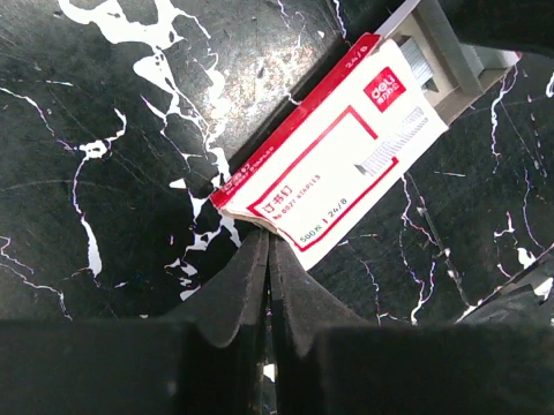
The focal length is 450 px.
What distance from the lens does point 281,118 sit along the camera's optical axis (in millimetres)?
138

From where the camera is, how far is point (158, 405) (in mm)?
30

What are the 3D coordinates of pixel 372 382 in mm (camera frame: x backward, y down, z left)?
(-31, 12, -7)

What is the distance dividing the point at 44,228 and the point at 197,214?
1.72 inches

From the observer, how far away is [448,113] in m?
0.146

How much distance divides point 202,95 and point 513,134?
120 mm

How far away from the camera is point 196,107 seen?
0.129 m

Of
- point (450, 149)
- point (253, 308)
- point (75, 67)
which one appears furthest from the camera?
point (450, 149)

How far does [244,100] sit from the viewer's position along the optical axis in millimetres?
133

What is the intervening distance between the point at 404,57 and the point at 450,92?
2.3cm

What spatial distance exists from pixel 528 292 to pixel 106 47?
0.678 feet

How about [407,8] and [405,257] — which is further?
[405,257]

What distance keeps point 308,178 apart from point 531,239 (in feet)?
0.398

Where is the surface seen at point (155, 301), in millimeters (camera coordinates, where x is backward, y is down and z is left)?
(-147, 30, 39)

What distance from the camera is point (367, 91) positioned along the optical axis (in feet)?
0.421

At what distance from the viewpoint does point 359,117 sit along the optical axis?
0.429ft

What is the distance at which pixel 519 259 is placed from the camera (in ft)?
0.653

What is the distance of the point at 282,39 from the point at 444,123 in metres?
0.059

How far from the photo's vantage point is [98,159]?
12.5 cm

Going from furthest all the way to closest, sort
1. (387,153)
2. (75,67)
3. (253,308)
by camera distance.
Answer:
1. (387,153)
2. (75,67)
3. (253,308)

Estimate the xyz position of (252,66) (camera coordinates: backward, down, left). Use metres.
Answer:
(-0.130, -0.041, 0.007)

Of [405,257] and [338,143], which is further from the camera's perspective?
[405,257]

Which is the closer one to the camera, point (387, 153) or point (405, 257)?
point (387, 153)
